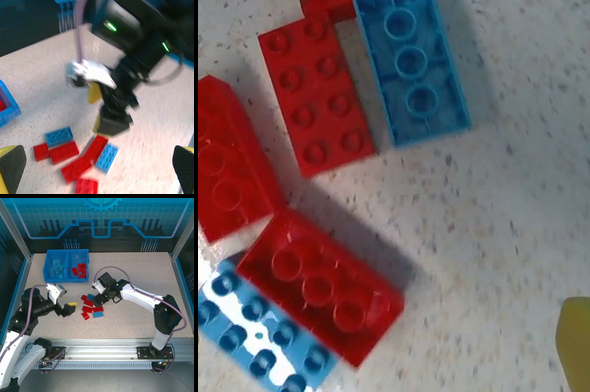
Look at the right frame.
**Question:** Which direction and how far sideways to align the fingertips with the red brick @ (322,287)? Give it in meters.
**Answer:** Left by 0.020 m.

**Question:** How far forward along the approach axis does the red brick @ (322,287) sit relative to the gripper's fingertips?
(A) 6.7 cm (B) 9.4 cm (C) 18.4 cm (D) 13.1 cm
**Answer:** A

